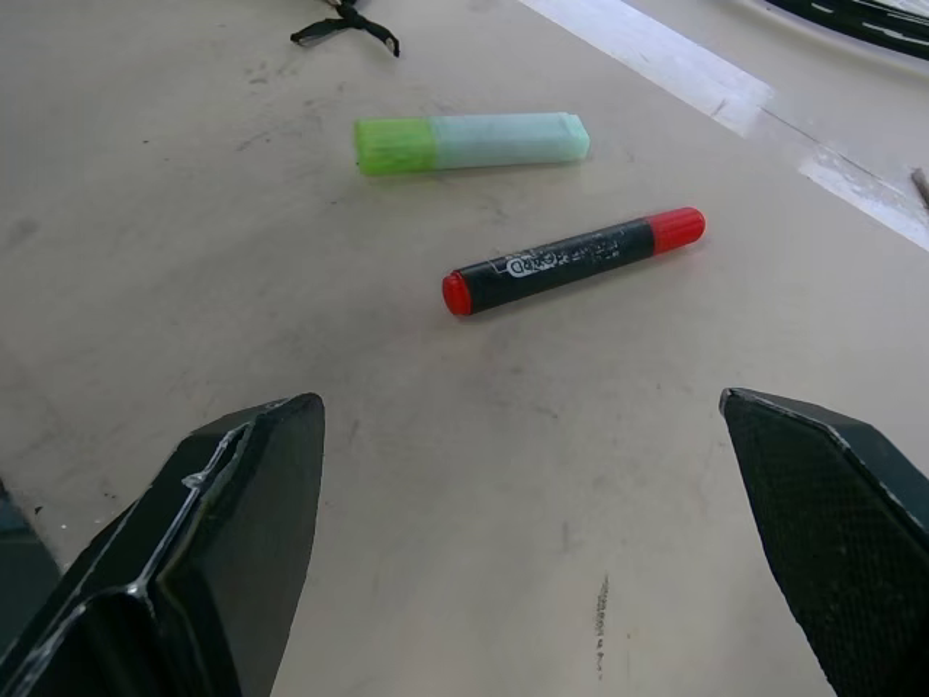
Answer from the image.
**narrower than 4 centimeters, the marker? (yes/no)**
yes

